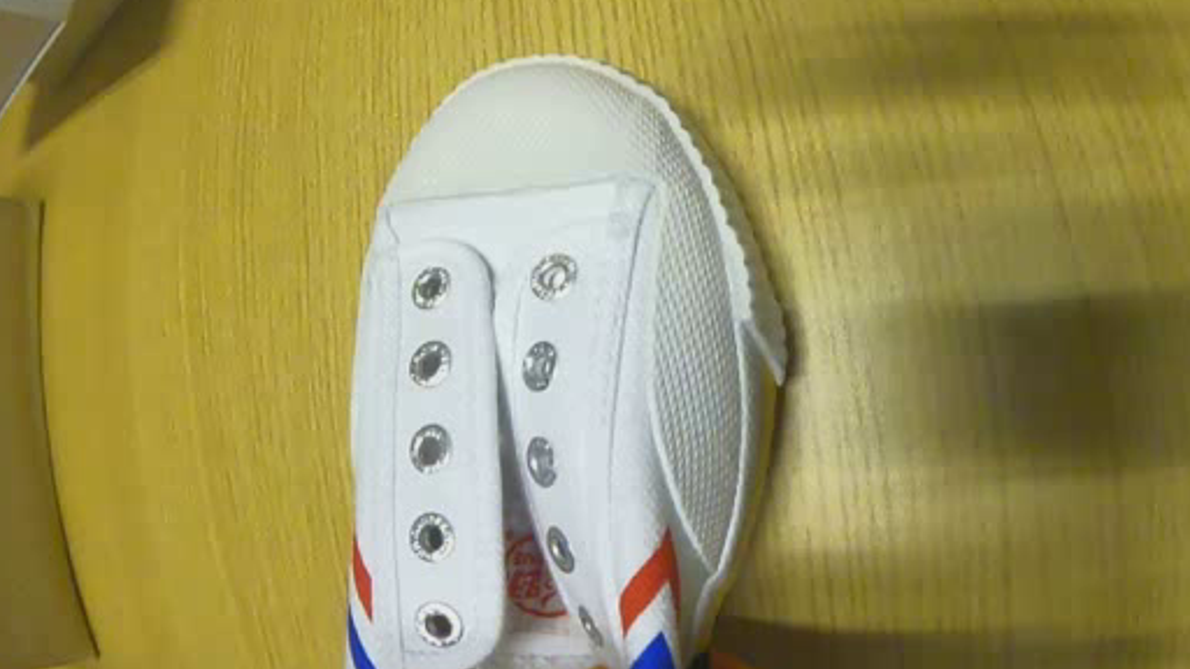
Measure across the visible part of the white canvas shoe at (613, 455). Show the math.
True span ≈ 8.1 cm
Edge pixels: (352, 443), (763, 462)
Span in pixels = √((763 − 352)² + (462 − 443)²) = 411 px
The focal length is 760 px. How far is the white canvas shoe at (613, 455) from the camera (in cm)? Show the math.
Depth = focal length × true span / span in pixels = 760 × 8.1 / 411 = 15.0 cm
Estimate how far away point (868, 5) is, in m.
0.17
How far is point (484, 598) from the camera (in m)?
0.13
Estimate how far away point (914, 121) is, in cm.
16.7
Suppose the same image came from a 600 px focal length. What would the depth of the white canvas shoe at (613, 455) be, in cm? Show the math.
Depth = focal length × true span / span in pixels = 600 × 8.1 / 411 = 11.8 cm
